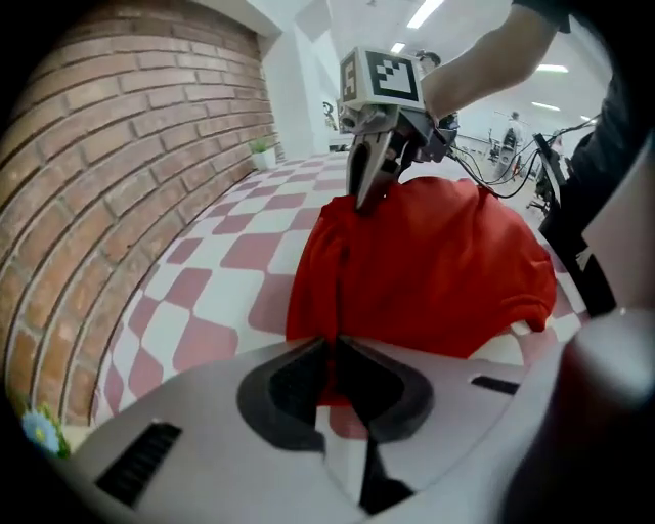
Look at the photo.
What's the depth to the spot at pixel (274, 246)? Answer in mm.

That's 206 mm.

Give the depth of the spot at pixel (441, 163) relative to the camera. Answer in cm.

Estimated at 40.7 cm.

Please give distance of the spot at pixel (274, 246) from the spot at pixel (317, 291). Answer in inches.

Estimated: 4.2 in.

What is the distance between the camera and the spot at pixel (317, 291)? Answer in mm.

134 mm or so.

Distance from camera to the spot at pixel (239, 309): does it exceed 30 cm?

No

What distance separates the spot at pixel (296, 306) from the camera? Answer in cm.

13.4 cm.

